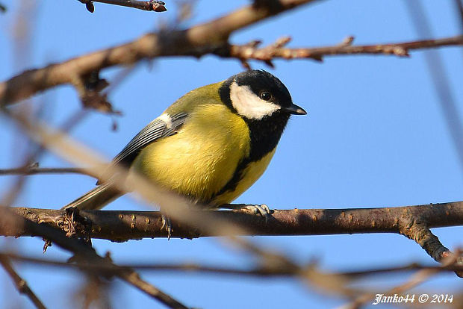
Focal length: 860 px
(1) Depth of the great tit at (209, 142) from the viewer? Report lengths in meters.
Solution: From the lens, the great tit at (209, 142) is about 0.381 m away.
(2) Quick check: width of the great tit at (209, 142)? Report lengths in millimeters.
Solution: Width-wise, the great tit at (209, 142) comes in at 52 mm.
